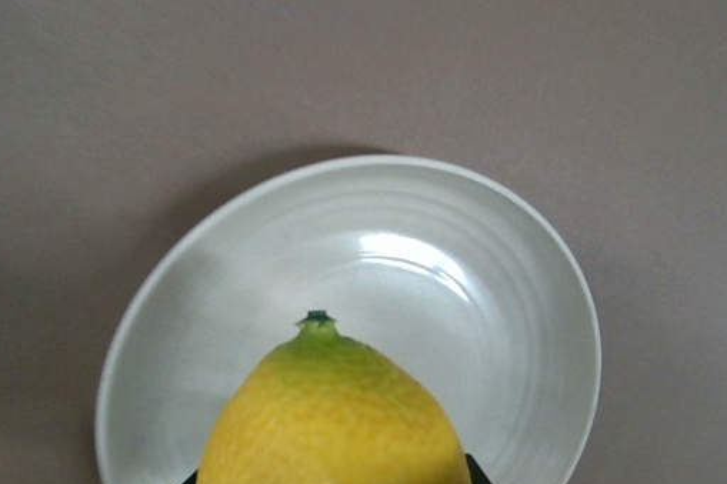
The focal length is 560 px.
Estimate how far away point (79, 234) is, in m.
0.186
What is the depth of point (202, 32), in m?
0.182
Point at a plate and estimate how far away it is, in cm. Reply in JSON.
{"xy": [434, 266], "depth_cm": 21.8}
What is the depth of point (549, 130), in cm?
22.8
